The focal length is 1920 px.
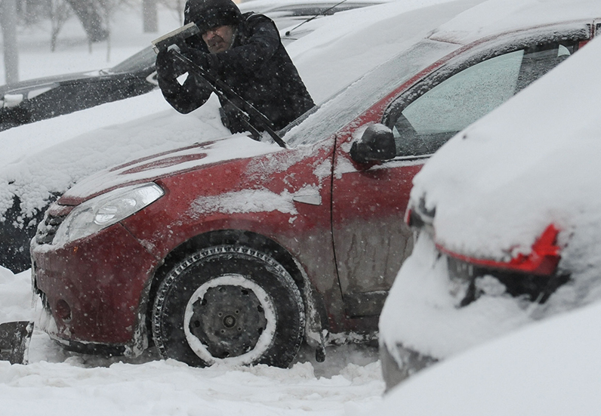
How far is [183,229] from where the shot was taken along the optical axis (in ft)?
28.1

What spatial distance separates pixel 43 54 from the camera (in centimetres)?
5430

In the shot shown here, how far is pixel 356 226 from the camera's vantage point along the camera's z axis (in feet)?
28.0

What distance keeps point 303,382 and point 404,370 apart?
3.59m

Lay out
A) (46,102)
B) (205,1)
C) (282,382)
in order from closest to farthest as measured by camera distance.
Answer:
(282,382), (205,1), (46,102)

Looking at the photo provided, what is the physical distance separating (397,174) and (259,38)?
2.51 m

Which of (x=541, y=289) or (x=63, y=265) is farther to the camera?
(x=63, y=265)

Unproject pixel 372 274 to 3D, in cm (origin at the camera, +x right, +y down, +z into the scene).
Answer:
(32, 30, 863)

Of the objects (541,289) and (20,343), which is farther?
(20,343)

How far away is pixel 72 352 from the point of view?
32.1 feet

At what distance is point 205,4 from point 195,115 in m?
1.25

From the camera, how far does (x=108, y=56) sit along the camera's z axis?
43.9 meters

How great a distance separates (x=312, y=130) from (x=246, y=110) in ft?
2.91

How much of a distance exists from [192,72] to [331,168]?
6.92ft

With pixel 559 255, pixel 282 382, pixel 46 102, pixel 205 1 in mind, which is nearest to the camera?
pixel 559 255

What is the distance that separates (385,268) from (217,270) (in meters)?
0.77

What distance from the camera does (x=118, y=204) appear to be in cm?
882

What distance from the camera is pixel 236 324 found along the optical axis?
8803 millimetres

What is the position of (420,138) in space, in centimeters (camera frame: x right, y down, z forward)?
(55, -32, 883)

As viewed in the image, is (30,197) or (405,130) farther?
(30,197)

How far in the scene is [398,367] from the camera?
5.06 meters

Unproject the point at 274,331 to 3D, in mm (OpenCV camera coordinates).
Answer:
(-119, 561, 8768)

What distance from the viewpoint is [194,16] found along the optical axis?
11.4 meters
